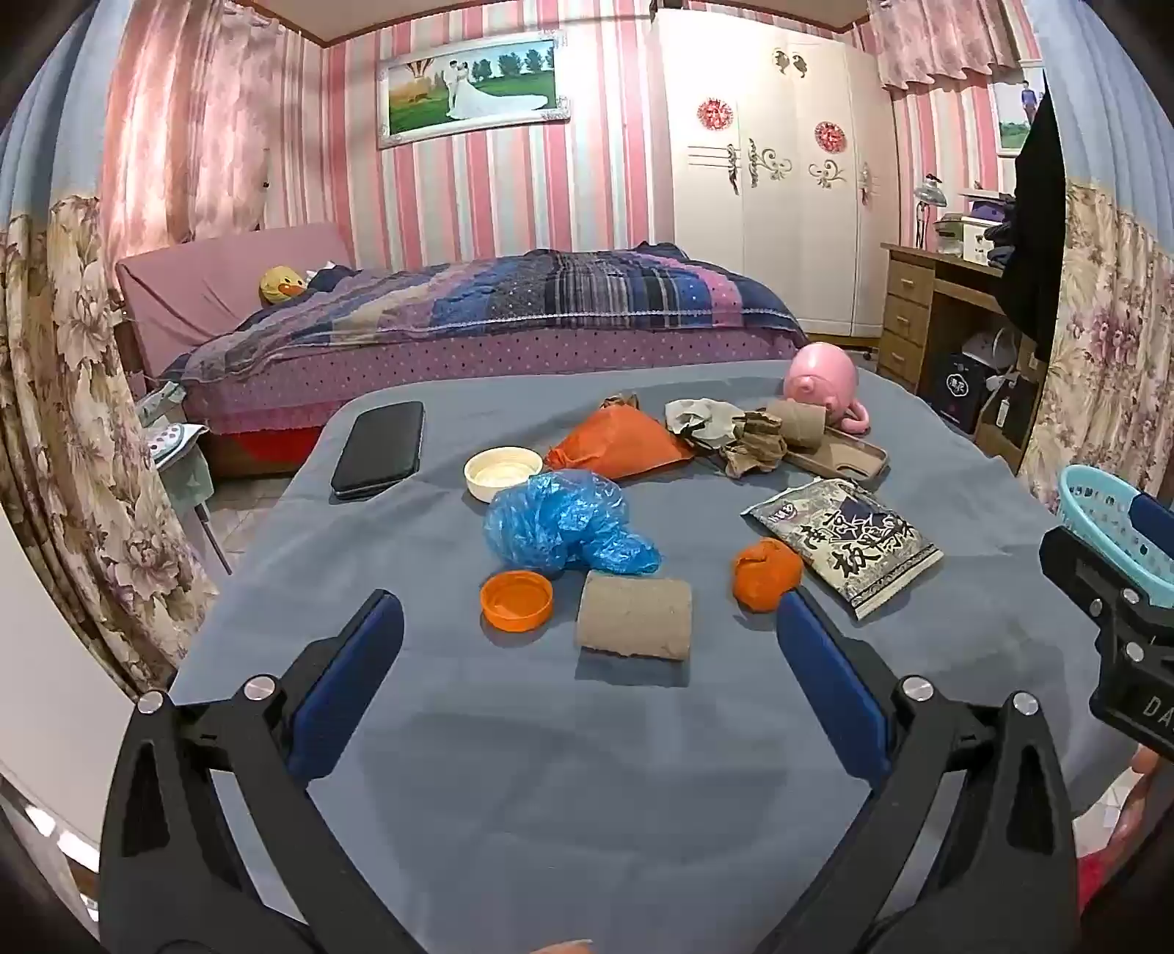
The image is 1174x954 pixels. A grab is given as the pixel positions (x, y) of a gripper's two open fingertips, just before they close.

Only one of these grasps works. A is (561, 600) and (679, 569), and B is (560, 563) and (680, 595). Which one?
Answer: A

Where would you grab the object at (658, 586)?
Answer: [[557, 601], [672, 558]]

